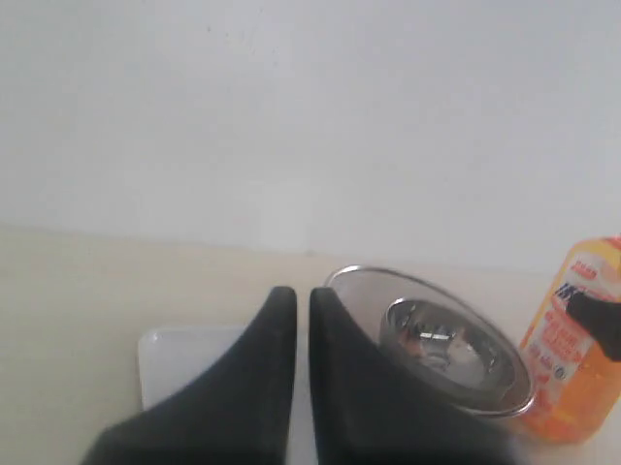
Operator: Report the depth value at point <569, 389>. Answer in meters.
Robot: 0.48 m
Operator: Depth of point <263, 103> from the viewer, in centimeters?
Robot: 62 cm
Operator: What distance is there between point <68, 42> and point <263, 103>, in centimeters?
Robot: 23 cm
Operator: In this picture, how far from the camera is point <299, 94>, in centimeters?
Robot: 63 cm
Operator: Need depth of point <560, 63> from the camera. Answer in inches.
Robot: 29 in
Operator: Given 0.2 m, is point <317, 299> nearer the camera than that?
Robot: yes
